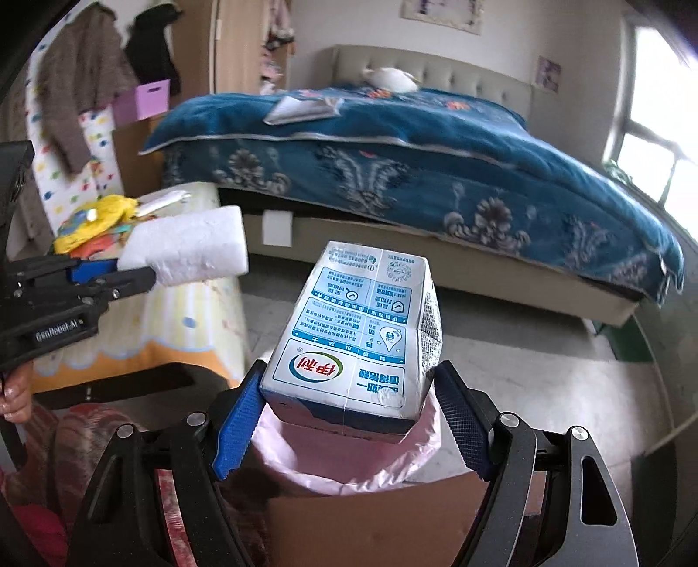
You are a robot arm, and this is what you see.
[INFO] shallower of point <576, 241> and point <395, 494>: point <395, 494>
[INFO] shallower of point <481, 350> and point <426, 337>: point <426, 337>
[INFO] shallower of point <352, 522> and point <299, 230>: point <352, 522>
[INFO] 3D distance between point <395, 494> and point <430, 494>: 4.1cm
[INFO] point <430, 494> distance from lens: 23.2cm
